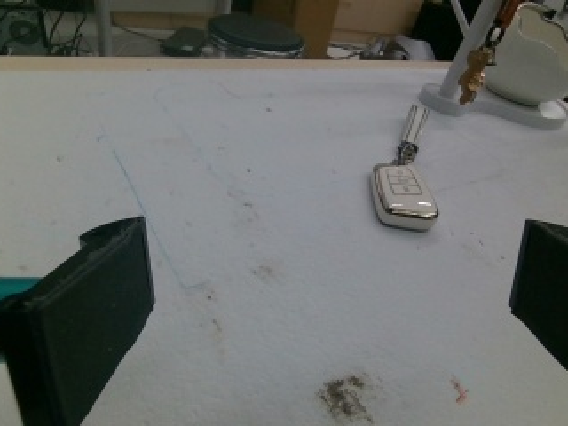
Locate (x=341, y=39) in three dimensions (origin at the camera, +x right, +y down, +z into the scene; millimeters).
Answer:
(401, -1200, 2654)

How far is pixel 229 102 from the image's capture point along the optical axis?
35.6 centimetres

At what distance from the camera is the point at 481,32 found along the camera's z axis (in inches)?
15.80

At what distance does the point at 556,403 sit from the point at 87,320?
21.1cm

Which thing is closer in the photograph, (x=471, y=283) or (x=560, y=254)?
(x=560, y=254)

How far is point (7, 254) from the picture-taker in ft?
0.60

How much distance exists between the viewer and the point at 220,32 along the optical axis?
1.13 metres

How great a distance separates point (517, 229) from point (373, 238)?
128 mm

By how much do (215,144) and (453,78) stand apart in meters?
0.31

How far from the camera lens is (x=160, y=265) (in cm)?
19.5

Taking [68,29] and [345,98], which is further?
[68,29]

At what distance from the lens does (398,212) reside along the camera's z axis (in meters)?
0.25

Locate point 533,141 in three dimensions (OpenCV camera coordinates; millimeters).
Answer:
(294, -85, 444)

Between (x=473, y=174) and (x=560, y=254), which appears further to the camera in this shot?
(x=473, y=174)

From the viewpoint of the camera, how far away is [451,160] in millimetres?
358

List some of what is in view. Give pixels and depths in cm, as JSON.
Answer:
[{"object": "fob", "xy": [403, 194], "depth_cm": 26.3}]

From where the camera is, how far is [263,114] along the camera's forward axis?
35.1cm

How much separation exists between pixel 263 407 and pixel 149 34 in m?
2.49
